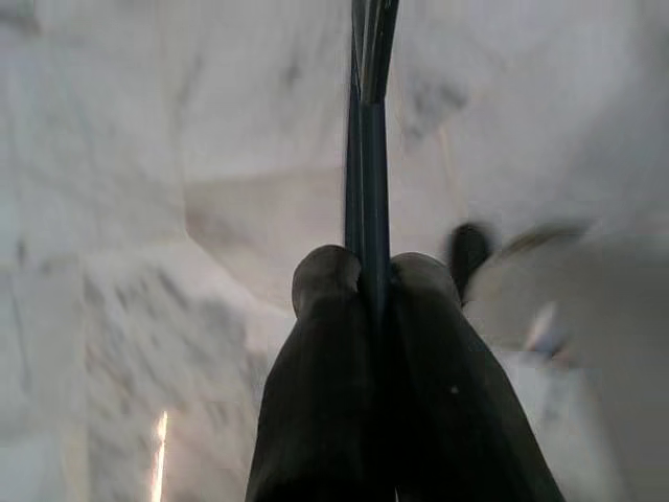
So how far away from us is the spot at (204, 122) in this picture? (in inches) 26.4 in
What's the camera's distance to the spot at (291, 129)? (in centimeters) 64.6 cm
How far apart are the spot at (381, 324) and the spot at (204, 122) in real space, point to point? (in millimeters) 670 mm
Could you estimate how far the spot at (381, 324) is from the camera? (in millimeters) 76 mm
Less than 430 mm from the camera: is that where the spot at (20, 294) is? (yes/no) no
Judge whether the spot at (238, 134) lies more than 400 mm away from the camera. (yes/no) yes
